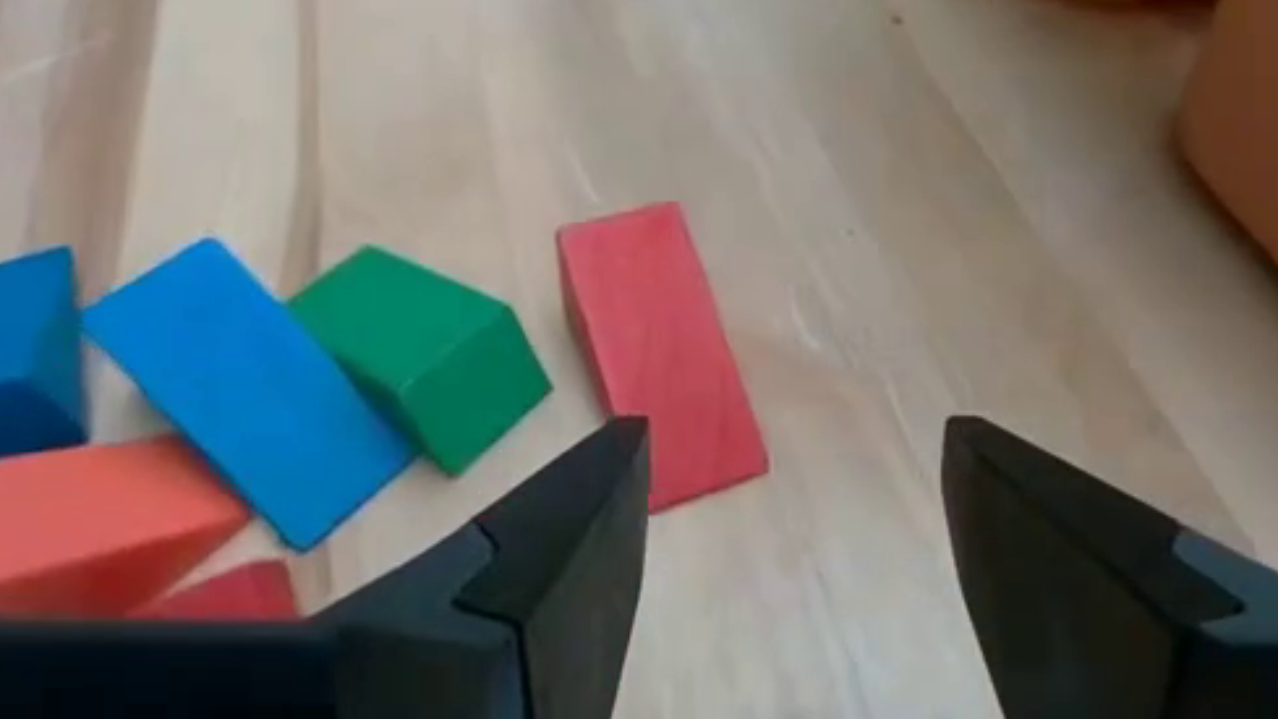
If a vertical line swept across the image from left to right, which would it hit last: the red bar at pixel (633, 273) or the green block at pixel (429, 346)? Return JSON. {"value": "the red bar"}
Splitting the image with a vertical line between the green block at pixel (429, 346) and the red bar at pixel (633, 273), is the red bar at pixel (633, 273) in the left or right part? Return JSON. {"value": "right"}
Mirror this picture across its horizontal midline: is the blue slab at pixel (226, 362) now right or left of centre? Return JSON. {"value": "left"}
